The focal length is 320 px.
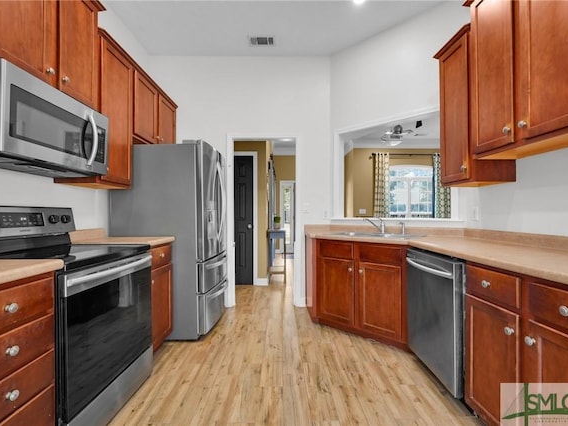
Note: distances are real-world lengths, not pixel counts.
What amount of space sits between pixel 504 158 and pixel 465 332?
1173 millimetres

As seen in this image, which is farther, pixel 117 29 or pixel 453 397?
pixel 117 29

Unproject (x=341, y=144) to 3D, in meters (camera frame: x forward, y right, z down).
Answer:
(3.82, 0.70, -0.83)

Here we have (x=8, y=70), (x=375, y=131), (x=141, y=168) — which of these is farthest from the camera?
(x=375, y=131)

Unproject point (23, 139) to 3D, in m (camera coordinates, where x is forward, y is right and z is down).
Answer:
(1.47, -1.22, -0.34)

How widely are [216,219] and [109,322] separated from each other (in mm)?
1576

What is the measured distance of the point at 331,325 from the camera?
10.1 ft

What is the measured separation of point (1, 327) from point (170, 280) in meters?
1.63

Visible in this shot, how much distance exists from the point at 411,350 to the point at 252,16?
130 inches

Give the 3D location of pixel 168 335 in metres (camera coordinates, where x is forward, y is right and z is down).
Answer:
(2.71, -0.99, 1.05)

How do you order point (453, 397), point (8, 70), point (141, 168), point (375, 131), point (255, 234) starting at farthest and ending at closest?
point (255, 234)
point (375, 131)
point (141, 168)
point (453, 397)
point (8, 70)

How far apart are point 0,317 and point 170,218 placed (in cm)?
168

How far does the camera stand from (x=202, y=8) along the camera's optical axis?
2.97 m

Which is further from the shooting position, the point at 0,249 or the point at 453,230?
the point at 453,230

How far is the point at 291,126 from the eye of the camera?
3856 millimetres

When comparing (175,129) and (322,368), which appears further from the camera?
(175,129)

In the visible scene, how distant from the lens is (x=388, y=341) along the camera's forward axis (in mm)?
2628

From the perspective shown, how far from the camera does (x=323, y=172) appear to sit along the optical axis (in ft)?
12.6

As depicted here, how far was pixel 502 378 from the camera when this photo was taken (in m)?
1.43

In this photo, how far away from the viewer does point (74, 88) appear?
6.27 feet

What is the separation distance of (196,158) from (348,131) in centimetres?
181

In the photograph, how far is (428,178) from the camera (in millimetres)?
5755

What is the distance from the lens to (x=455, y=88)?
2.29 meters
